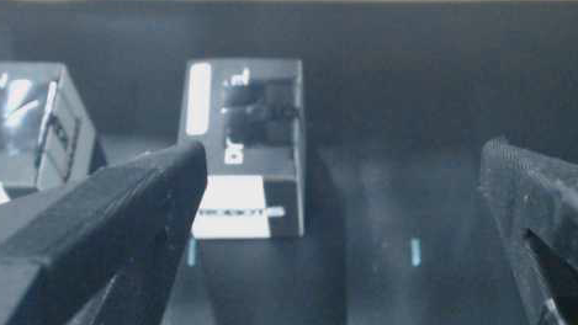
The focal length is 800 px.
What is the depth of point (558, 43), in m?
0.420
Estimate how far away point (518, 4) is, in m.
0.434
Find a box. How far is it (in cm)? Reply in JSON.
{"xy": [242, 110], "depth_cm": 32.7}
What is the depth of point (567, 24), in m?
0.428
